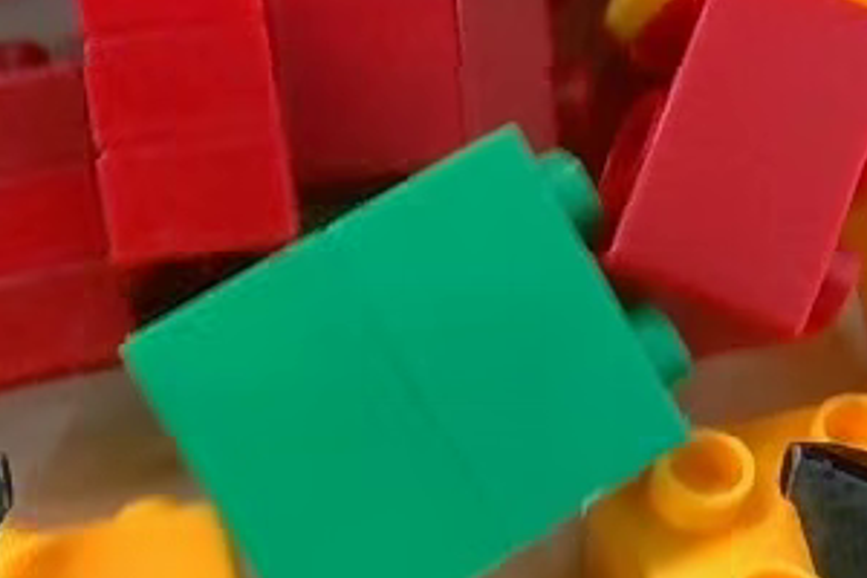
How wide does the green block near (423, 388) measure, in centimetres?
Close to 3.6 cm.
